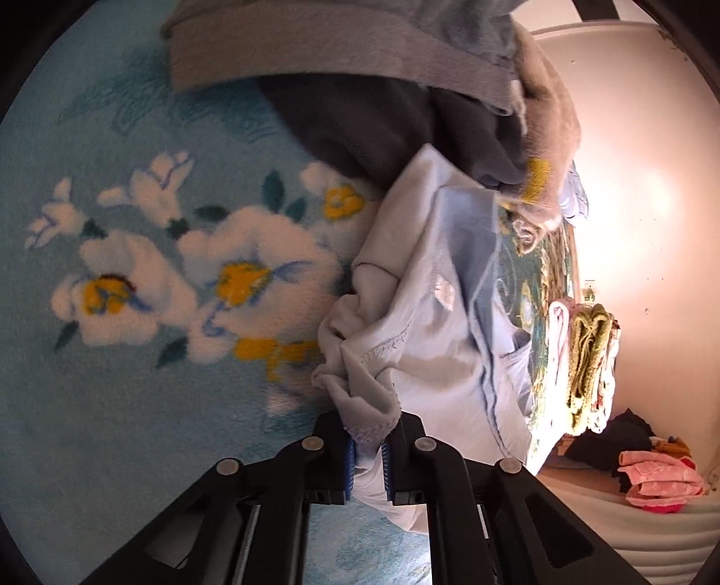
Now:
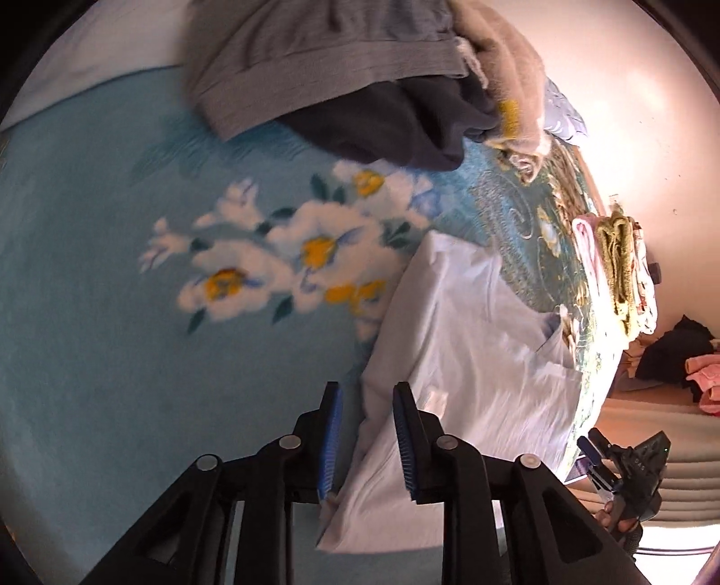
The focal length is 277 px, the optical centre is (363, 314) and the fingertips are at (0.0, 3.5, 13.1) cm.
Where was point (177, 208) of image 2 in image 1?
[88, 170]
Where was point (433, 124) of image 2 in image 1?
[452, 156]
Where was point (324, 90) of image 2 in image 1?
[330, 58]
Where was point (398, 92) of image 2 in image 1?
[423, 103]
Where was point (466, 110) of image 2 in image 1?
[495, 152]
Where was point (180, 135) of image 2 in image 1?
[138, 73]
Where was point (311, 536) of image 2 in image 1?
out of view
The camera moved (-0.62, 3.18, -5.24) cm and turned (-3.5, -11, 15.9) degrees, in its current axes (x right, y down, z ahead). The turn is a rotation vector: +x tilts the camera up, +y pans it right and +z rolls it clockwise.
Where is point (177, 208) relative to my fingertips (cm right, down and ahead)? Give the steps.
Same point in image 1: (88, 170)
Lens distortion: too large to triangulate
Depth by eye ≈ 13.0 cm
Right of the camera ≈ -11.2 cm
Down from the camera ≈ -6.4 cm
From the fingertips = (right, down, depth) − fingertips = (-11.2, -6.4, 13.0) − (0.0, 3.5, 13.1) = (-11.2, -9.9, -0.1) cm
Between the fingers? no
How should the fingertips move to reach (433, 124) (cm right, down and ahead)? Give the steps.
Same point in image 1: (452, 156)
Lens distortion: too large to triangulate
Depth by eye ≈ 19.0 cm
Right of the camera ≈ 6.0 cm
Down from the camera ≈ -16.2 cm
From the fingertips = (right, down, depth) − fingertips = (6.0, -16.2, 19.0) − (0.0, 3.5, 13.1) = (6.0, -19.7, 5.9) cm
Between the fingers? no
